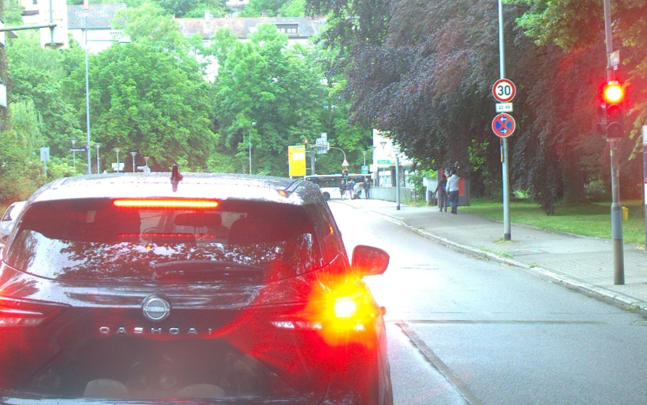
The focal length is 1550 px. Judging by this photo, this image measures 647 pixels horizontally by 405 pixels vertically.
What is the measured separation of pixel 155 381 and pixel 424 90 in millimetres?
49686

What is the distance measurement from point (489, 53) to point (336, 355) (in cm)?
4049

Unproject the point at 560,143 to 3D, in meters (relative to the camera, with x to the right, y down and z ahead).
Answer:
(8.14, -2.01, 53.67)

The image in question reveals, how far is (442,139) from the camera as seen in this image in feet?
198

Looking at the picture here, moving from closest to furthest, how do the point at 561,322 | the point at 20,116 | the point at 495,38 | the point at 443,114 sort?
the point at 561,322 < the point at 495,38 < the point at 443,114 < the point at 20,116

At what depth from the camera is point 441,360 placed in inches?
562

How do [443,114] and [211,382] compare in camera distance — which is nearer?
[211,382]

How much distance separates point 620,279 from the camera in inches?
1005

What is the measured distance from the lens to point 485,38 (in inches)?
1763

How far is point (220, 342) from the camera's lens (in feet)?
18.9

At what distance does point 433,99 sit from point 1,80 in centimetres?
2058

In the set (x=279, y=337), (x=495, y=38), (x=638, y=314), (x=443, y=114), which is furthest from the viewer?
(x=443, y=114)

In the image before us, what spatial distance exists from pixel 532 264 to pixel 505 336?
14.0 m

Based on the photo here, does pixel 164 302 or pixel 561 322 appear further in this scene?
pixel 561 322

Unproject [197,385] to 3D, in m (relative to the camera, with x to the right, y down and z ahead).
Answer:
(-0.46, 0.67, 5.72)

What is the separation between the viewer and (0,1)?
68.0 meters

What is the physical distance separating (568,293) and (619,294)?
3.53ft

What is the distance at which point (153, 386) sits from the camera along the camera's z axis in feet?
19.0

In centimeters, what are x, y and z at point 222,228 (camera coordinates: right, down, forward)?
(-38, 10, 580)

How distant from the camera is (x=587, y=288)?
24.3 meters

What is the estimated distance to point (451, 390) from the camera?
12.2 m

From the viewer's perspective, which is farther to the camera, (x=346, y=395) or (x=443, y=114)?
(x=443, y=114)

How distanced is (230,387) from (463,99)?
49097 mm
